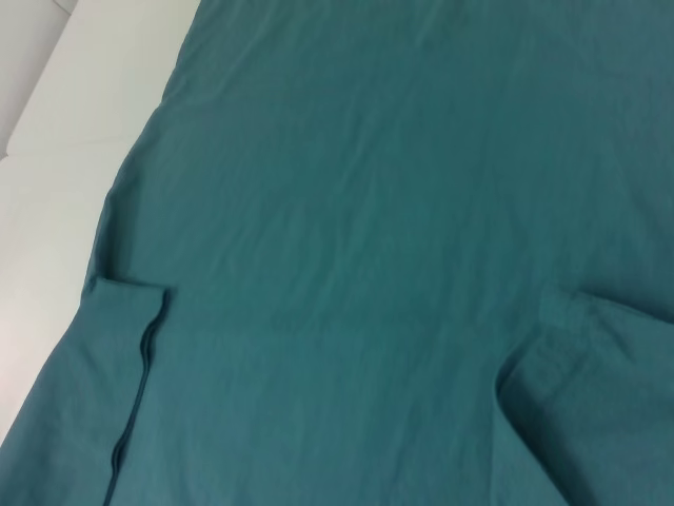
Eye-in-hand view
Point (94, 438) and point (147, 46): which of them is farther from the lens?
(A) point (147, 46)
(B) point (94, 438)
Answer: (A) point (147, 46)
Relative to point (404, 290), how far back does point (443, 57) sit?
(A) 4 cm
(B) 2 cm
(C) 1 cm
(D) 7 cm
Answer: (D) 7 cm
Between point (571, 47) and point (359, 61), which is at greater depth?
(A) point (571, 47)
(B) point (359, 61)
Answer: (B) point (359, 61)
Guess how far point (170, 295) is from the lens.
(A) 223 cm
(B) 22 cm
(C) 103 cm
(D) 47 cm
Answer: (D) 47 cm
